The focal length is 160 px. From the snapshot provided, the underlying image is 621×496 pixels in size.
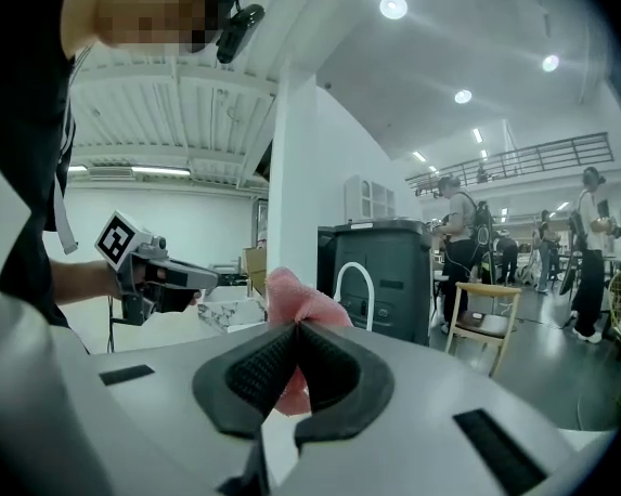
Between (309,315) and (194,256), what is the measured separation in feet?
12.509

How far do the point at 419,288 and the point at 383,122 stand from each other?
428.4 cm

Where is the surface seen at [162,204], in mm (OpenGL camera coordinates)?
(-3165, 903, -2638)

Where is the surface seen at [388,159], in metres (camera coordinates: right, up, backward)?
(1.789, 1.967, -3.220)

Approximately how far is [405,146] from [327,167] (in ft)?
11.716

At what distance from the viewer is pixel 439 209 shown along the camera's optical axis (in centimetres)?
448.9

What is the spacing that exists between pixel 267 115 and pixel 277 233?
64.69 inches

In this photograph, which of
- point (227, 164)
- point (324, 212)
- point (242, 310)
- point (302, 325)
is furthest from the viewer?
point (227, 164)

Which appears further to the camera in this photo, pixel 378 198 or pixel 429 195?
pixel 429 195

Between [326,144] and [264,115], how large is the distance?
3.277ft

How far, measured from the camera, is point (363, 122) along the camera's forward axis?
10.101ft

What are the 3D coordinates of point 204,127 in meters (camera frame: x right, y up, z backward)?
(-1.502, 1.716, -1.704)

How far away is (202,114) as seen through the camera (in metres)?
1.450

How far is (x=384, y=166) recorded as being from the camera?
3.050 metres

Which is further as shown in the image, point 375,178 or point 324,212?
point 375,178

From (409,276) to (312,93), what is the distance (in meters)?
1.408

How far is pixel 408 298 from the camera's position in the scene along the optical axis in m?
0.745

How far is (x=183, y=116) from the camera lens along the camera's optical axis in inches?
54.69

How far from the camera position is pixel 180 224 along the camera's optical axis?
2.872 m

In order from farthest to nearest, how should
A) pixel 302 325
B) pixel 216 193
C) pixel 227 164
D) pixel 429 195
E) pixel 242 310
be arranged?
1. pixel 429 195
2. pixel 216 193
3. pixel 227 164
4. pixel 242 310
5. pixel 302 325

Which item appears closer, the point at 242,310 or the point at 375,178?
the point at 242,310

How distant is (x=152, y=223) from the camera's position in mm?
2529

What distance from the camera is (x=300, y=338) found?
0.333 ft
